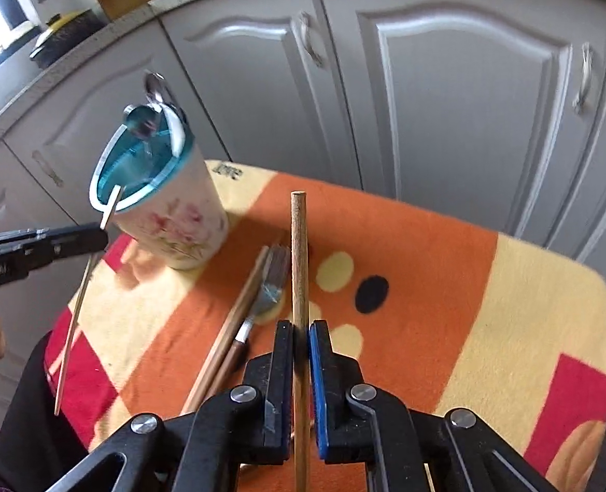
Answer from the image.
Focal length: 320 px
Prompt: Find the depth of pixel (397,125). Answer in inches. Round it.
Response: 21 in.

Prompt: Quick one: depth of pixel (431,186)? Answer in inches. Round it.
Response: 24 in.

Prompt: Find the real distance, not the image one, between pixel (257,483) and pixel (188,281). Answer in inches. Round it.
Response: 8 in.

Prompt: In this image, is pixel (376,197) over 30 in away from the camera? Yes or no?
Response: No.

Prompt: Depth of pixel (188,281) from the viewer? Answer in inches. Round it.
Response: 13 in.

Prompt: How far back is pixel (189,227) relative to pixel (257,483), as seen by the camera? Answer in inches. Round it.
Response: 4 in.

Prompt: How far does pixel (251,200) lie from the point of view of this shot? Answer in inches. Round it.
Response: 15 in.

